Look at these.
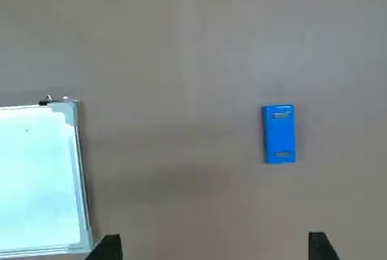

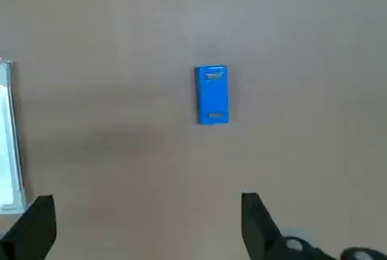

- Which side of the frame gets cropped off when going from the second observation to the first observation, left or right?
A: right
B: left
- A
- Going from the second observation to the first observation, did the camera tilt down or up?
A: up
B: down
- A
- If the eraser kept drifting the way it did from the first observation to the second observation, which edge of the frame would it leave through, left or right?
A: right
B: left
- B
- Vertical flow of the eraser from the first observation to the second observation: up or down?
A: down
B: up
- B
